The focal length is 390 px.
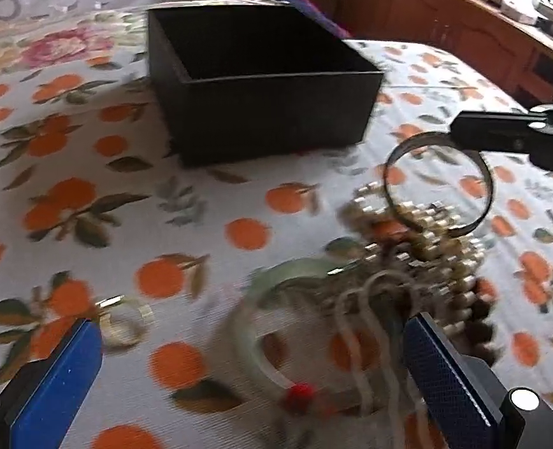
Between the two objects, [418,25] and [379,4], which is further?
[379,4]

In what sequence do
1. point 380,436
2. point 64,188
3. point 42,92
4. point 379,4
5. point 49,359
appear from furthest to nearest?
1. point 379,4
2. point 42,92
3. point 64,188
4. point 380,436
5. point 49,359

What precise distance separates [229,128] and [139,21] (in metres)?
1.07

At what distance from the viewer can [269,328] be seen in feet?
0.53

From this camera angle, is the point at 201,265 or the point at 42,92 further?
the point at 42,92

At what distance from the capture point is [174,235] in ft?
0.61

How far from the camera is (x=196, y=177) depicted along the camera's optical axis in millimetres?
216

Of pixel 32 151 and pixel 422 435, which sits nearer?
pixel 422 435

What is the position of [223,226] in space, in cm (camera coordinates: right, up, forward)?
(-2.6, -0.1, 19.5)

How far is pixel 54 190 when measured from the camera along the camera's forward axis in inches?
7.52

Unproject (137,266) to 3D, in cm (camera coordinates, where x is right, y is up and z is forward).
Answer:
(-6.3, -1.9, 17.0)

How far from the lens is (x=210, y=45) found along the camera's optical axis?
28.2 cm

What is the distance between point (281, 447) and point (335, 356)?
0.149 feet

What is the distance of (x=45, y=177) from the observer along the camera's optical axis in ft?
0.64

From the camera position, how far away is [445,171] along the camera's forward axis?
0.26 m

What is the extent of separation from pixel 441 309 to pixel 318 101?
0.433 feet

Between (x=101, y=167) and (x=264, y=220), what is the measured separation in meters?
0.10

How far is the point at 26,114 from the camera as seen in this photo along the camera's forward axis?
23.3 centimetres

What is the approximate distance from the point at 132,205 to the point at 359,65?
169mm

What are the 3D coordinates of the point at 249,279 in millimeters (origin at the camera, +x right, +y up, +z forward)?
(-12, -25, 176)

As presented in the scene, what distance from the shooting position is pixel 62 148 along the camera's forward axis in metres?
0.21

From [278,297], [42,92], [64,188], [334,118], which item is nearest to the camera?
[278,297]

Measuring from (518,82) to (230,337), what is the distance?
1.39 m
